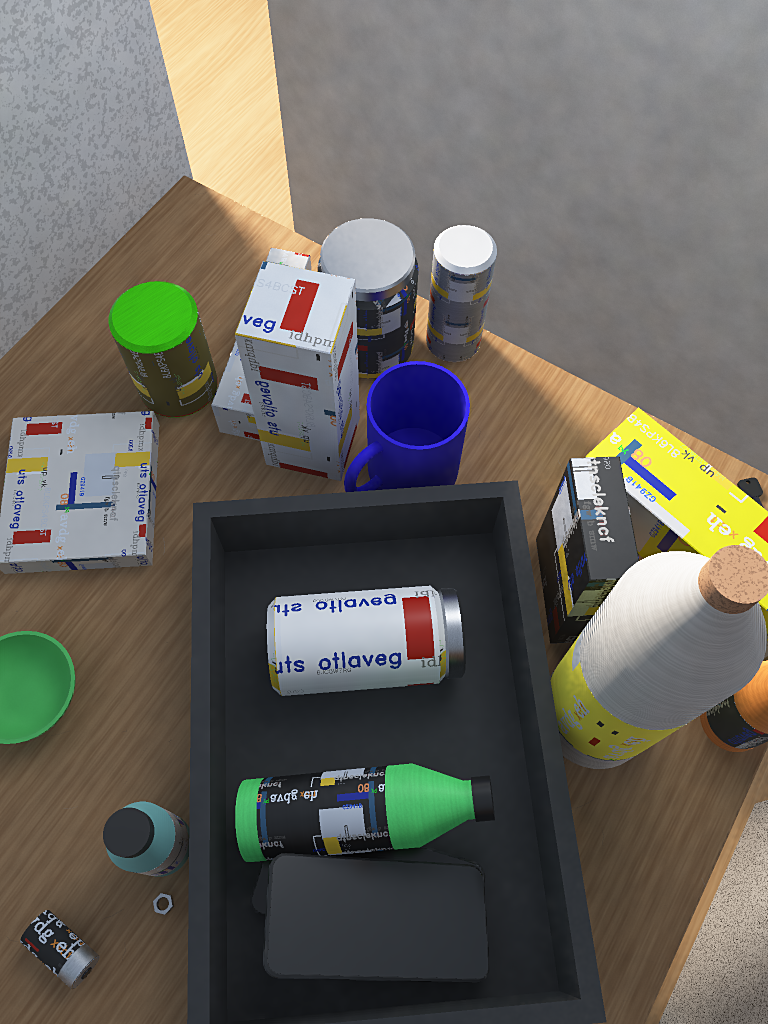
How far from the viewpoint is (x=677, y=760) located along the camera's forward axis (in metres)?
0.686

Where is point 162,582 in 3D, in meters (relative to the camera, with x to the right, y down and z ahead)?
(-0.189, 0.060, 0.745)

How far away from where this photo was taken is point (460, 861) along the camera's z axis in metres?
0.644

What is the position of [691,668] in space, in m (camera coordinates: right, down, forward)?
(0.161, 0.082, 0.458)

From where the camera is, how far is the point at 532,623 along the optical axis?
2.147 feet

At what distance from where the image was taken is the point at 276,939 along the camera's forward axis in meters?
0.570

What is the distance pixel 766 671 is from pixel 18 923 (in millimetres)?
565

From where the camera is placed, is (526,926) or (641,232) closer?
(526,926)

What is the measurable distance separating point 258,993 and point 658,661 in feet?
1.242

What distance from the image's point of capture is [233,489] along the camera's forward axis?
78.3 centimetres

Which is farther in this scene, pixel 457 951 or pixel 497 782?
pixel 497 782

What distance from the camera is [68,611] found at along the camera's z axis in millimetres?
734

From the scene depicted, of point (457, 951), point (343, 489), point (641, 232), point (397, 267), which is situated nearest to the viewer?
point (457, 951)

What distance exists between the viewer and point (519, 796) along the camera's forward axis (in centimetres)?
67.1

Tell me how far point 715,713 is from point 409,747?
236mm

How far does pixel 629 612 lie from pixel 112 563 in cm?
44.9

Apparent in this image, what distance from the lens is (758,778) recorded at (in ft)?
5.068
